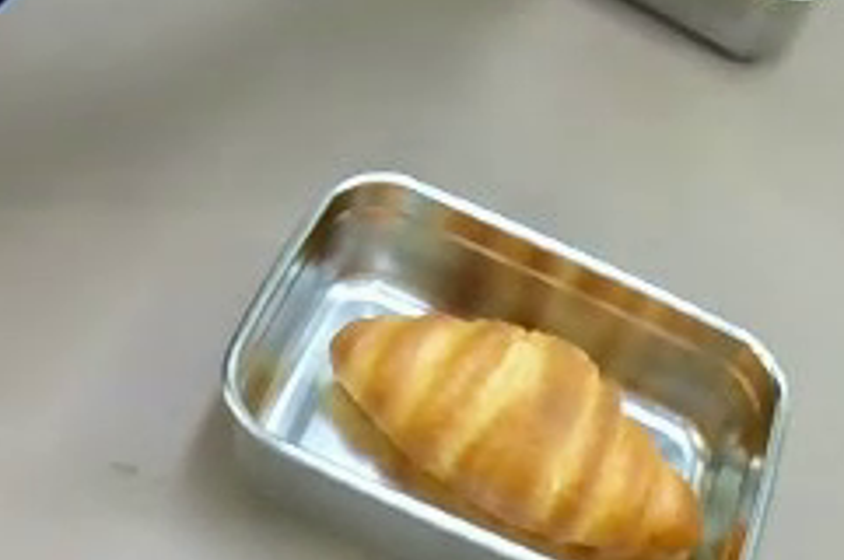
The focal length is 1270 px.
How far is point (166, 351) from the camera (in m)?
0.460
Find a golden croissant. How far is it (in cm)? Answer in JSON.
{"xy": [495, 407], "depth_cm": 43.9}
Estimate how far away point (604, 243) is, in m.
0.551
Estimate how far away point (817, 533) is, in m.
0.504
